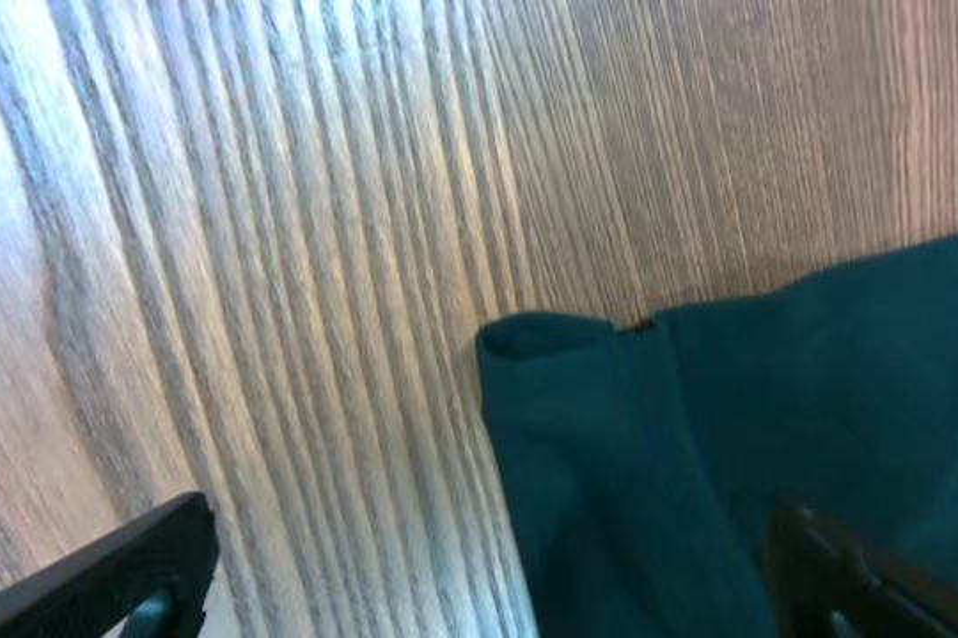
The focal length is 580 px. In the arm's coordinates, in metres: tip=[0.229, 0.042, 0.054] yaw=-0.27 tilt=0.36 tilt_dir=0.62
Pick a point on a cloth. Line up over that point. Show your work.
Cloth: pixel (776, 426)
Going straight down, the gripper lands at: (432, 399)
Error right in the image ≈ 0.112 m
Error up in the image ≈ -0.016 m
Image right, in the arm's axes = (cos(yaw), sin(yaw)) = (cos(-0.27), sin(-0.27)) = (0.964, -0.267)
Image up, in the arm's axes = (-sin(yaw), cos(yaw)) = (0.267, 0.964)
Move = error right · image right + error up · image up = 0.112 · (0.964, -0.267) + (-0.016) · (0.267, 0.964) = (0.104, -0.045) m
Goal = tip + move = (0.229, 0.042) + (0.104, -0.045) = (0.333, -0.003) m
Length of the move = √(0.104² + (-0.045)²) = 0.113 m
Lined up to begin with (within 0.02 m)? 0.113 ≥ 0.02, so no
